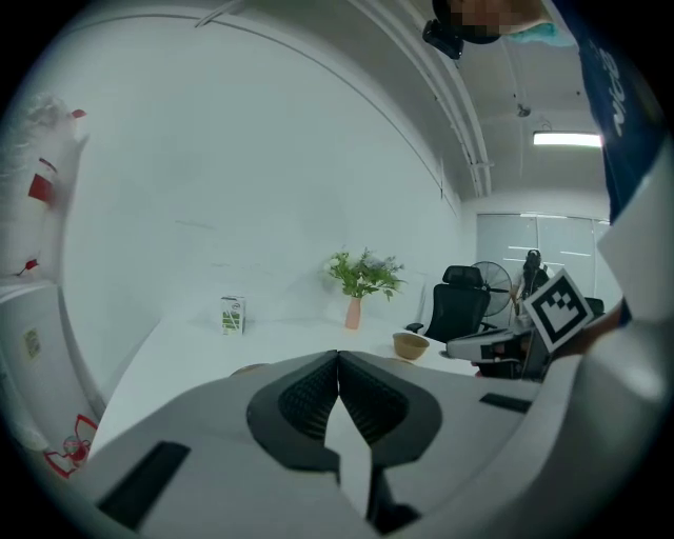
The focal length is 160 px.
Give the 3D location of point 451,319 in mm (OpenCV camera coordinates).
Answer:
(1052, 441, 1245)

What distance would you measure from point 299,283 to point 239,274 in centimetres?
22.8

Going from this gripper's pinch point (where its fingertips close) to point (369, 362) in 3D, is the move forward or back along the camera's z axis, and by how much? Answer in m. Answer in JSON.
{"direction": "back", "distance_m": 0.023}

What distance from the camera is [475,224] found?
93.18 inches

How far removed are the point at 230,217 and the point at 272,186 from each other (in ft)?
0.602

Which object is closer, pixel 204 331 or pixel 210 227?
pixel 204 331

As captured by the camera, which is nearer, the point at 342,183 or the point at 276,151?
the point at 276,151

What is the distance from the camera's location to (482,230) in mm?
2303

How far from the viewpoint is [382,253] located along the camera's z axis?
0.940 meters

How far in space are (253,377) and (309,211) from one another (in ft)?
2.040

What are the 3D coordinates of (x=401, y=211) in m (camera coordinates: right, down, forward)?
(0.464, -0.433, 1.046)

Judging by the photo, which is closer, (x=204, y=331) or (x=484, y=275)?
(x=204, y=331)

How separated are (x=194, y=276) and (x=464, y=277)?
70.46 inches

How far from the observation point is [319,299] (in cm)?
68.7

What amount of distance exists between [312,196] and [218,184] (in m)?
0.347

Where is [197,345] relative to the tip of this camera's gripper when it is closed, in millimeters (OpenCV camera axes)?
(-344, 126, 180)

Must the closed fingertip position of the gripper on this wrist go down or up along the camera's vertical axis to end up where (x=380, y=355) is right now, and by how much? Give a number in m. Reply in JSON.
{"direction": "down", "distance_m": 0.193}

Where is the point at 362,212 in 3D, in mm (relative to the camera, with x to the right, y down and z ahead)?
(137, -313, 799)

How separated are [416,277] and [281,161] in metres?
1.274

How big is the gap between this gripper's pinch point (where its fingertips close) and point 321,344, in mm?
384

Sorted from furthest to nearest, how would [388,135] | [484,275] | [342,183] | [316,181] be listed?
[484,275] > [388,135] > [342,183] > [316,181]

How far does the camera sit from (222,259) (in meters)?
0.439

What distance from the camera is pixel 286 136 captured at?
502 mm

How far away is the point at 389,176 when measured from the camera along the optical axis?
0.926 m

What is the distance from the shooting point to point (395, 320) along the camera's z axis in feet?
3.704

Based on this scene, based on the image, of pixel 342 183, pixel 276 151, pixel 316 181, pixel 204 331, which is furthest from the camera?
pixel 342 183

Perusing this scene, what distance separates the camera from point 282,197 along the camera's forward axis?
0.536m
